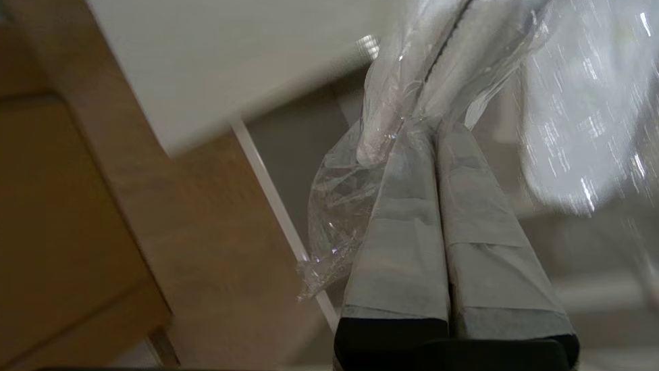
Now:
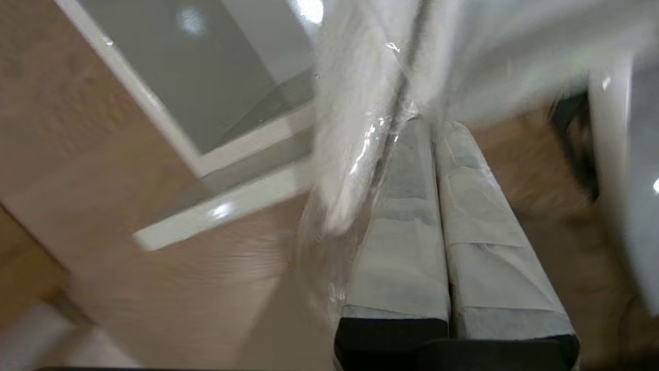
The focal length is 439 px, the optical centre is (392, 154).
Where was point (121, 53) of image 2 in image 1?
[291, 216]
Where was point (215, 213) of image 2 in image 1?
hidden
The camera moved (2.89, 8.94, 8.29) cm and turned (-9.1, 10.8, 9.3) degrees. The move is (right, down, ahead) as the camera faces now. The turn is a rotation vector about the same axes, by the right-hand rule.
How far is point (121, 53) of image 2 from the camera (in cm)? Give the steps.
Match in image 1: (291, 216)
Lens distortion: small
With the camera's turn undone = (291, 216) rotated by (9.1, -10.8, -9.3) degrees = (207, 171)
Disparity in y = 171 - 53 = 118 px
Pixels from centre = 171 - 154 = 17 px
Depth = (focal length * move down - pixels from centre * move ahead) / disparity = (439 * 8.94 - 17 * 8.29) / 118 = (3924.66 - 140.93) / 118 = 3783.73 / 118 = 32.1 cm
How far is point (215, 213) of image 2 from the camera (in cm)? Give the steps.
Match in image 1: hidden, so can't triangulate
Depth by eye ≈ 30.3 cm
